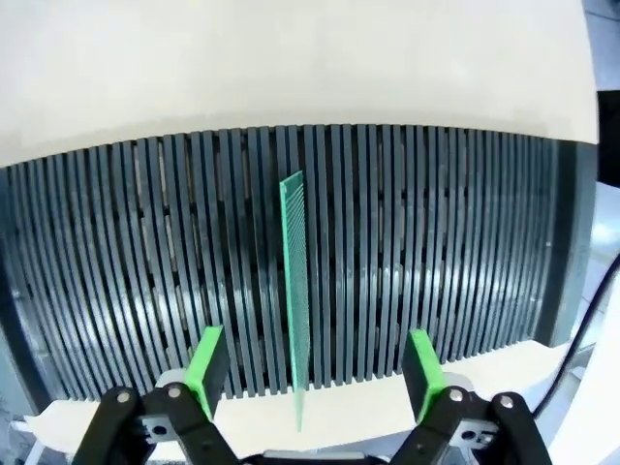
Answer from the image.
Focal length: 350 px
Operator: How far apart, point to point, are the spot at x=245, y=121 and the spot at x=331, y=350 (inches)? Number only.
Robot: 6.4
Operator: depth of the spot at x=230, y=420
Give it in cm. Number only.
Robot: 25.4
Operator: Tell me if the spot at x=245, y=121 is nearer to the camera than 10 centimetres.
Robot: no
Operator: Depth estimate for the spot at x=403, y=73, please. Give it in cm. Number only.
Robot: 21.0
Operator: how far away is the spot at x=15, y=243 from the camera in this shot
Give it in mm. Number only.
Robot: 167
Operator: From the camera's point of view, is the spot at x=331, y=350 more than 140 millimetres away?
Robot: yes
